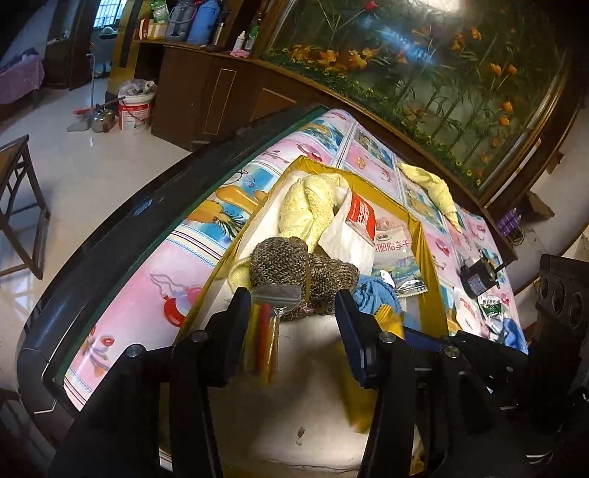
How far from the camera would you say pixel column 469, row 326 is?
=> ~24.3cm
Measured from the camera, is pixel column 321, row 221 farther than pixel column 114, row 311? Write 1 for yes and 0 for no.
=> 1
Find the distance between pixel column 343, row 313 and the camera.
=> ~9.8cm
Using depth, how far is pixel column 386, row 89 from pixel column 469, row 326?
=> ~133.6cm
